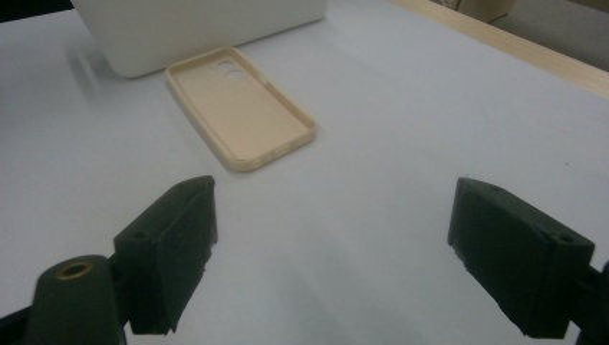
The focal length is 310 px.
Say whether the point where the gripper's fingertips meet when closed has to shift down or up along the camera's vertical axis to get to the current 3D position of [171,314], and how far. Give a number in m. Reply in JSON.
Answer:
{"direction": "down", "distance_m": 0.025}

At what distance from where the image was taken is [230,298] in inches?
7.11

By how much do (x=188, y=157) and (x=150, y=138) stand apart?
0.044 metres

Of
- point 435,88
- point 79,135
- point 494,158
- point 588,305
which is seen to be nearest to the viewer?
point 588,305

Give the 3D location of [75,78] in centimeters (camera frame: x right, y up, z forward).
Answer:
(-24.0, 9.9, 32.5)

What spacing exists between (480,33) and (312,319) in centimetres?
43.4

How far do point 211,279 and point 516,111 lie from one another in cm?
29.3

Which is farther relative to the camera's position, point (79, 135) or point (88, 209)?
point (79, 135)

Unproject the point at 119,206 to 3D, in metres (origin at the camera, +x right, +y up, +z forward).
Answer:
(-0.132, -0.024, 0.222)

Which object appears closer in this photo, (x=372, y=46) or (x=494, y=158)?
(x=494, y=158)

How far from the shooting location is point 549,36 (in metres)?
1.753

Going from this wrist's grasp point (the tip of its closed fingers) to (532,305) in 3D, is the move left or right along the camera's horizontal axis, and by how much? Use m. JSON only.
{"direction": "right", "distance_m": 0.042}

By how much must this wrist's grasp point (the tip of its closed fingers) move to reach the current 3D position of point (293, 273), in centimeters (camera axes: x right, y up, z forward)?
(-1.5, -5.5, 7.7)

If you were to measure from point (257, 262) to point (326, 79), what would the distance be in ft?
0.661

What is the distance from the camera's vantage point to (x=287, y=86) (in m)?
0.312

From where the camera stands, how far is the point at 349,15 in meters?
0.412

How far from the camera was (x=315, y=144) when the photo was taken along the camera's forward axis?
0.259 meters

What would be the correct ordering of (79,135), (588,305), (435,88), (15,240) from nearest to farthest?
(588,305) → (15,240) → (79,135) → (435,88)

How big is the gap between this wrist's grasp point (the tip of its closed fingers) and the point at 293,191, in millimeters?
118

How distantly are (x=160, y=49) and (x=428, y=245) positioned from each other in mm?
303

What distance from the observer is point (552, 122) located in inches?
10.69

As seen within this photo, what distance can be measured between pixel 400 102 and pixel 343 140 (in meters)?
0.075

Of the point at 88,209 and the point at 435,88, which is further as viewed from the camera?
the point at 435,88

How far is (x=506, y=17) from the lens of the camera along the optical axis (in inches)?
75.06

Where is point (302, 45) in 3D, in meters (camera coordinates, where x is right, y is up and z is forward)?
(-0.002, 0.148, 0.363)

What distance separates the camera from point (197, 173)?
24.2 cm

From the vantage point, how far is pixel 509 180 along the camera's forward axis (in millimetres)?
232
